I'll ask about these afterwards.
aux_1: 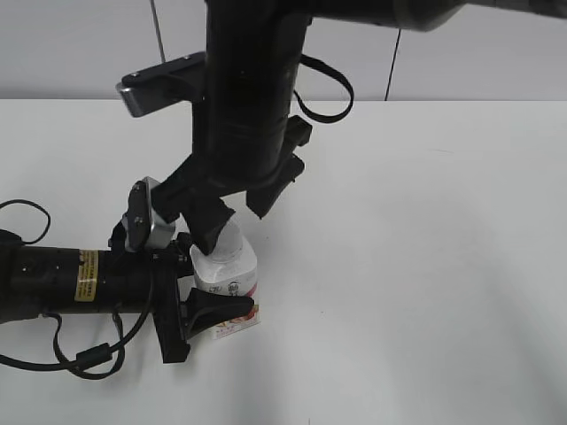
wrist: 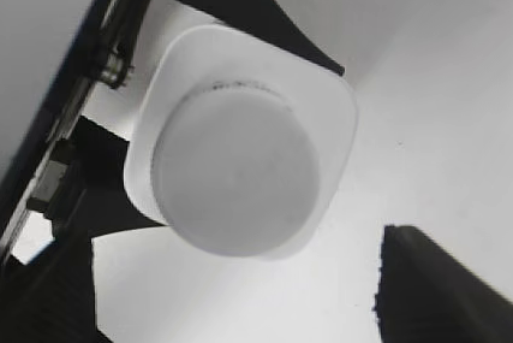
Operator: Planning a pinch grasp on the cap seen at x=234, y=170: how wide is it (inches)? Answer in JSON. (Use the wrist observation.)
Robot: {"estimate_in": 2.4}
